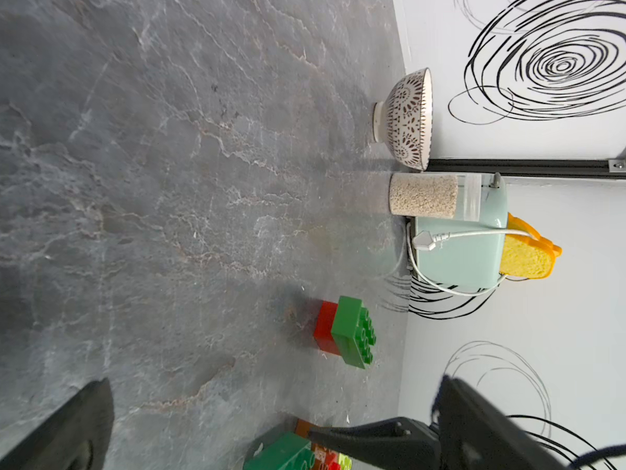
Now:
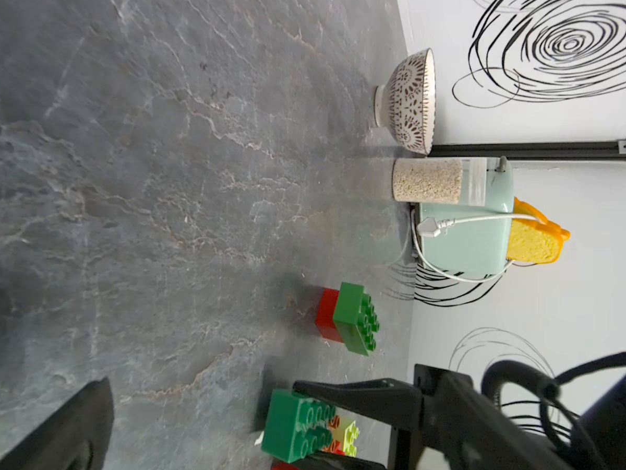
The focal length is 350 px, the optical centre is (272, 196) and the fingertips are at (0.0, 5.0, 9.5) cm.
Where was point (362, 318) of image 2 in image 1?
[360, 331]
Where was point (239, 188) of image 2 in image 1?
[245, 204]
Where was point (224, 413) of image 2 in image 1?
[225, 425]
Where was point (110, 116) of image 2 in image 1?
[128, 137]
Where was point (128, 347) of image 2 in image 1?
[138, 359]
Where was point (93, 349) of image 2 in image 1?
[106, 361]
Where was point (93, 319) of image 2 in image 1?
[107, 332]
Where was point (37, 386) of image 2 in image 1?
[54, 397]
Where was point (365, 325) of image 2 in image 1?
[363, 339]
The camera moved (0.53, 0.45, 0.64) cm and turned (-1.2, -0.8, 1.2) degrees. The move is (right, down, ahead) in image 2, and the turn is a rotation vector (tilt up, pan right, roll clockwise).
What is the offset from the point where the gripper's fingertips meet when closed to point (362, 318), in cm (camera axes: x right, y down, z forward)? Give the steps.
Same point in image 1: (360, 331)
Lens distortion: small
With the camera's turn undone = (360, 331) rotated by (1.2, 0.8, -1.2) degrees = (367, 321)
Disparity in x = 367 − 362 = 5 px, too small to triangulate
Estimated depth ≈ 27.3 cm
Right of the camera ≈ 7.0 cm
Down from the camera ≈ 8.9 cm
Offset = (right, down, depth) − fingertips = (7.0, 8.9, 27.3) − (0.0, 5.0, 9.5) = (7.0, 3.9, 17.8) cm
Between the fingers? no
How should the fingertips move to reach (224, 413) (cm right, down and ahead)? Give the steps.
Same point in image 1: (225, 425)
Lens distortion: small
With the camera's turn undone = (225, 425) rotated by (1.2, 0.8, -1.2) degrees = (235, 415)
Disparity in x = 235 − 224 = 11 px
Pixels from centre = 235 − 272 = -37 px
Depth = (focal length × move right − pixels from centre × move ahead) ÷ disparity = (350 × 0.53 − (-37) × 0.64) ÷ 11 = (185.5 − (-23.68)) ÷ 11 = 209.18 ÷ 11 = 19.0 cm
Right of the camera ≈ -2.6 cm
Down from the camera ≈ 11.0 cm
Offset = (right, down, depth) − fingertips = (-2.6, 11.0, 19.0) − (0.0, 5.0, 9.5) = (-2.6, 6.0, 9.5) cm
Between the fingers? no
